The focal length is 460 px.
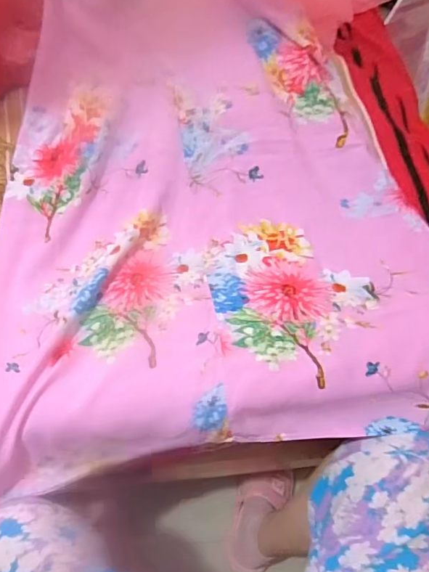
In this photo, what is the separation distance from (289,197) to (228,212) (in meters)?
0.08

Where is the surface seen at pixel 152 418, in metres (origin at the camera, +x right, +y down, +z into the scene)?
(-0.071, 0.152, 0.504)

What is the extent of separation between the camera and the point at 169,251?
61.2cm

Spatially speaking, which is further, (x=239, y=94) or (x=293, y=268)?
(x=239, y=94)

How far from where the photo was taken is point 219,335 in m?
0.54

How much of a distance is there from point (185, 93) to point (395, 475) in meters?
0.53

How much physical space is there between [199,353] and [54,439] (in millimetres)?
194

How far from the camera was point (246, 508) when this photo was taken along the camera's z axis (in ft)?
2.61

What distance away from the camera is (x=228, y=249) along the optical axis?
0.60 metres

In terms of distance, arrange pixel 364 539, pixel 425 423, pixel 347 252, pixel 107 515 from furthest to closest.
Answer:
1. pixel 107 515
2. pixel 347 252
3. pixel 425 423
4. pixel 364 539

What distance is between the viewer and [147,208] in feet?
2.07

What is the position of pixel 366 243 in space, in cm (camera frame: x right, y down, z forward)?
(18.6, -4.7, 60.8)

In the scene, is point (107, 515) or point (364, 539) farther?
point (107, 515)

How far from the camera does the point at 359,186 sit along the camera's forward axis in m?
0.63

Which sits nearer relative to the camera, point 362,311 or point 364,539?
point 364,539

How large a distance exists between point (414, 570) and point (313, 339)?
0.26 metres

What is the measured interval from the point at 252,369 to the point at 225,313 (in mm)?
76

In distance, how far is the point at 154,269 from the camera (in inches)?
23.61

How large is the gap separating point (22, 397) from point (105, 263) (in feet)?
0.64

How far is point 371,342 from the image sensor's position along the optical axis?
21.29 inches

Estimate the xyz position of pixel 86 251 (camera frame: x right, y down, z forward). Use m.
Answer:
(-0.168, -0.042, 0.610)

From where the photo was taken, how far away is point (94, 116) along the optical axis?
0.65 meters

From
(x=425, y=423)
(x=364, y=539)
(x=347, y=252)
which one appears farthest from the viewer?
(x=347, y=252)
